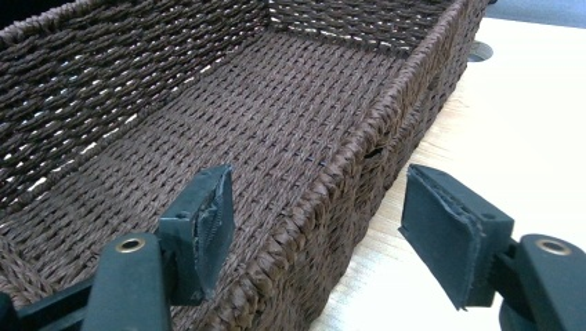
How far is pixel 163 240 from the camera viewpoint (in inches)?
2.62

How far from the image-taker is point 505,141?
24.9cm

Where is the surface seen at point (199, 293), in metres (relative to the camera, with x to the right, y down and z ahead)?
(-0.022, 0.030, 0.070)

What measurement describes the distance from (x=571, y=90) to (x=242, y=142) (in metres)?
0.307

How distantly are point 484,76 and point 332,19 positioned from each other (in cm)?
17.4

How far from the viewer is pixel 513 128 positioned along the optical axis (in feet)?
0.840

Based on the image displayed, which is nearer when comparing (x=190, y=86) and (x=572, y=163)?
(x=572, y=163)

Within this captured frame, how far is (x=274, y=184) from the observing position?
0.232 meters

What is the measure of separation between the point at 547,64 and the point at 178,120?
1.235 ft

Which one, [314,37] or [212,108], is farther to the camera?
[314,37]

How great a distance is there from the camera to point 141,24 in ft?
0.882

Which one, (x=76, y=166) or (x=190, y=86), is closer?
(x=76, y=166)

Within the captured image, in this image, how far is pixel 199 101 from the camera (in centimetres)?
31.0

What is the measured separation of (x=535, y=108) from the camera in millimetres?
268

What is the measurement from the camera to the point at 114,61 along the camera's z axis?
10.11 inches

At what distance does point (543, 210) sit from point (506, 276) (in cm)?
19.0

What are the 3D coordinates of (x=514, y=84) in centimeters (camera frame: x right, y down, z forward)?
(21.8, -7.9, 29.1)
